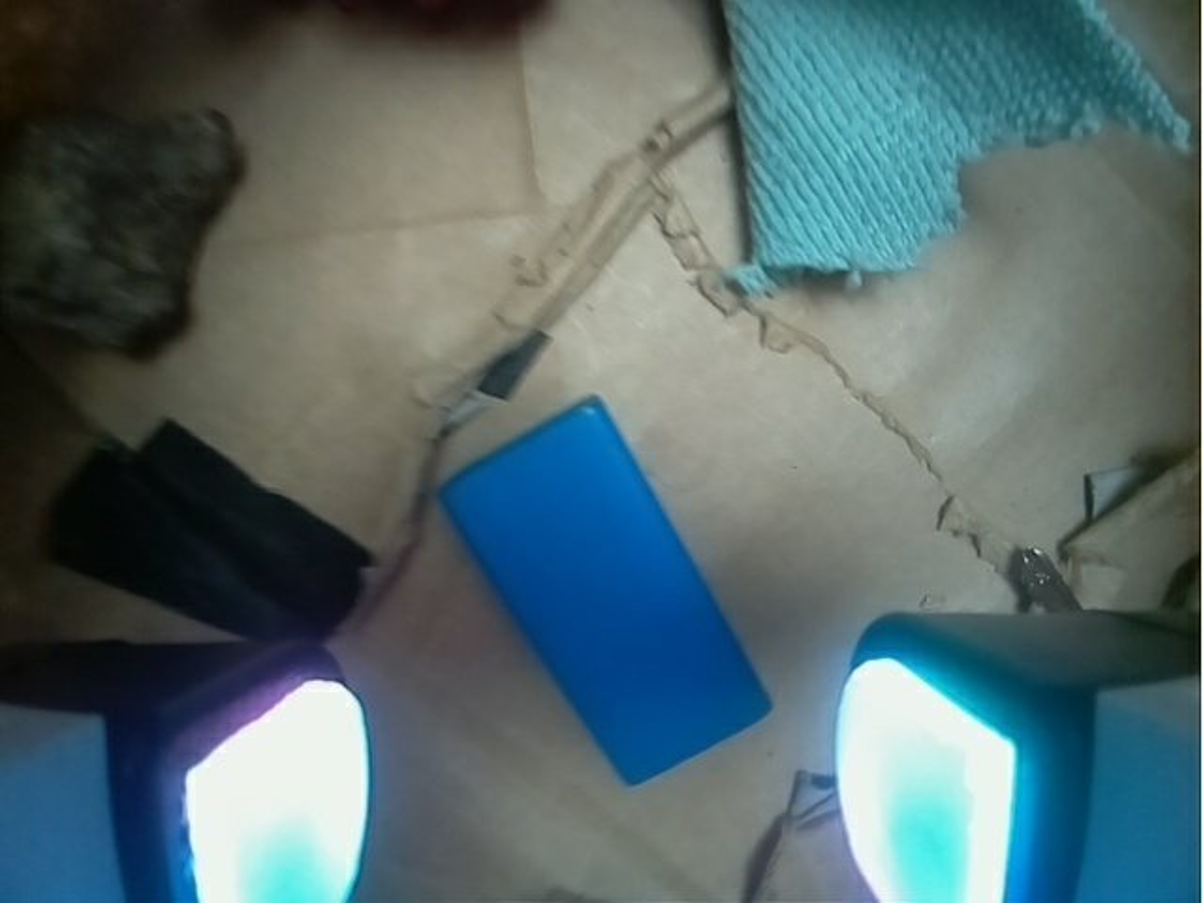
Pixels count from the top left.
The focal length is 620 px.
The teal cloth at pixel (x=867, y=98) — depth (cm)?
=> approximately 9 centimetres
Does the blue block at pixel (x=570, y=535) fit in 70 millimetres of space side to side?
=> yes
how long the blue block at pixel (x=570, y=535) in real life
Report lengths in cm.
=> approximately 6 centimetres
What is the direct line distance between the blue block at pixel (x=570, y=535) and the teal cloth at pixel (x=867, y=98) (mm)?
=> approximately 79 millimetres
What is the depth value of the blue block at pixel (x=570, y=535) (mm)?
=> approximately 98 millimetres
